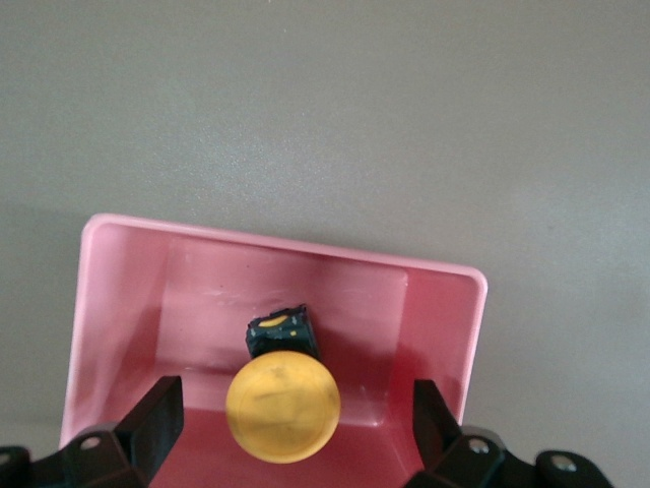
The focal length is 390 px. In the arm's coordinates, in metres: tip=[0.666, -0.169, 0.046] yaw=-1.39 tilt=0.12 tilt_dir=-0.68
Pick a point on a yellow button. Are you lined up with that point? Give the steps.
Yellow button: pixel (283, 406)
Spot straight below the gripper: (301, 388)
Offset right in the image ≈ -0.007 m
Offset up in the image ≈ 0.007 m (measured in the arm's xy plane; from this camera angle, the point appears below the landing spot)
Image right, in the arm's axes = (cos(yaw), sin(yaw)) = (cos(-1.39), sin(-1.39)) = (0.180, -0.984)
Image up, in the arm's axes = (-sin(yaw), cos(yaw)) = (0.984, 0.180)
Move = offset right × image right + offset up × image up = -0.007 × (0.180, -0.984) + 0.007 × (0.984, 0.180) = (0.006, 0.008) m
New position = tip + move = (0.666, -0.169) + (0.006, 0.008) = (0.672, -0.161) m
Length of the move = √(0.006² + 0.008²) = 0.010 m
Lined up (within 0.02 m)? 0.010 < 0.02, so yes
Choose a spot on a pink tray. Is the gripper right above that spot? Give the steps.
Pink tray: pixel (122, 305)
Spot straight below the gripper: (301, 388)
Offset right in the image ≈ -0.072 m
Offset up in the image ≈ 0.036 m
Image right, in the arm's axes = (cos(yaw), sin(yaw)) = (cos(-1.39), sin(-1.39)) = (0.180, -0.984)
Image up, in the arm's axes = (-sin(yaw), cos(yaw)) = (0.984, 0.180)
Move = offset right × image right + offset up × image up = -0.072 × (0.180, -0.984) + 0.036 × (0.984, 0.180) = (0.022, 0.077) m
New position = tip + move = (0.666, -0.169) + (0.022, 0.077) = (0.688, -0.092) m
Length of the move = √(0.022² + 0.077²) = 0.080 m
Lined up (within 0.02 m)? 0.080 ≥ 0.02, so no
